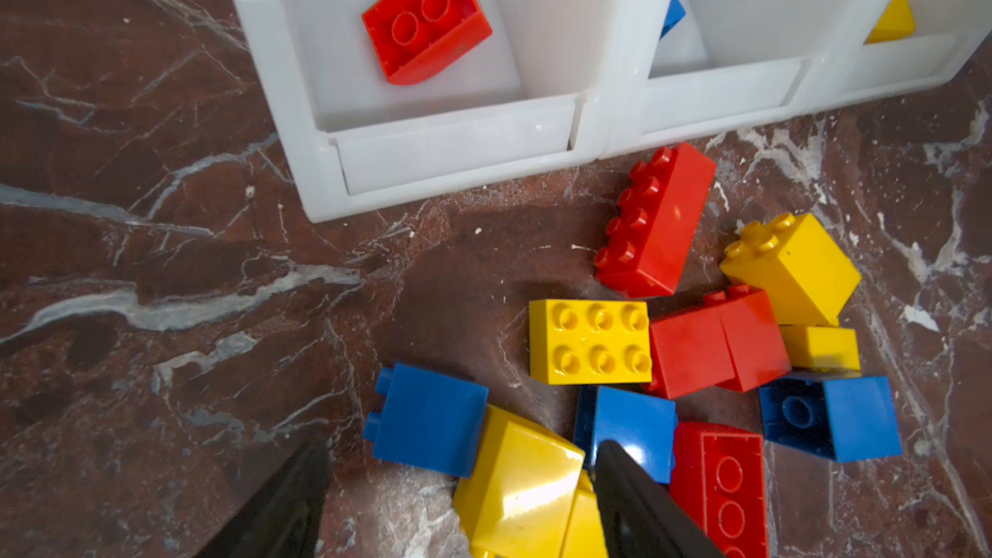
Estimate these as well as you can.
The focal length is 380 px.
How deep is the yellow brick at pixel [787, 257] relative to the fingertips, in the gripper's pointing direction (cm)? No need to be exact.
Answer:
9 cm
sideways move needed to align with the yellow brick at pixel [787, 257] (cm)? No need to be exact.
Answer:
right by 15 cm
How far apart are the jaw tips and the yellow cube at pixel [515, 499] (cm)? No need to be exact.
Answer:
5 cm
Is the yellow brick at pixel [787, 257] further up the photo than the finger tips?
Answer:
yes
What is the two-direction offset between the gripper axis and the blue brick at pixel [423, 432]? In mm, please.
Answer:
left by 13 mm / down by 34 mm
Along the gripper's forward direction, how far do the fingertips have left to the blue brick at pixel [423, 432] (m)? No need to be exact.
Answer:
0.04 m
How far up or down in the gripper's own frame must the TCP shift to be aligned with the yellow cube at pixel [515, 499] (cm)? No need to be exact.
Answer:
down by 4 cm
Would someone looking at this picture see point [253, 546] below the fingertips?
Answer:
yes
